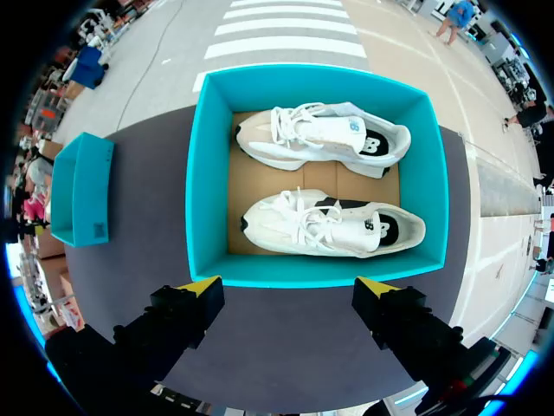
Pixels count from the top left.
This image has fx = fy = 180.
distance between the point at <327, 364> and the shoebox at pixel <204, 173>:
50.8 cm
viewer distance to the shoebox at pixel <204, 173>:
23.1 cm
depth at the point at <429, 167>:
23.5 cm
